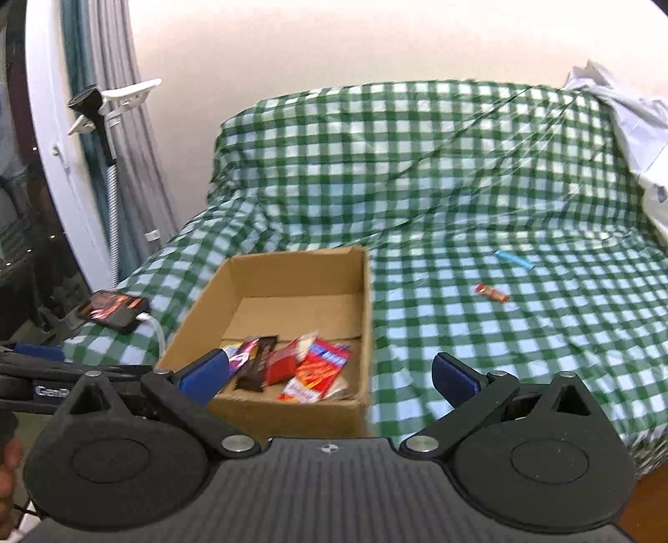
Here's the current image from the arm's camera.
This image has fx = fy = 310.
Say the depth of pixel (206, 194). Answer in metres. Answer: 1.093 metres
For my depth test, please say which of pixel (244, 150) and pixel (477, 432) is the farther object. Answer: Pixel (244, 150)
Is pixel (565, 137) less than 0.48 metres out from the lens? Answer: No
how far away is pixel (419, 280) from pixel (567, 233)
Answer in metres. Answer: 0.499 metres
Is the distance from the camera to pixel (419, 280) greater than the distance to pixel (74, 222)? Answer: No
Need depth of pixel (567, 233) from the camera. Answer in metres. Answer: 0.694 metres
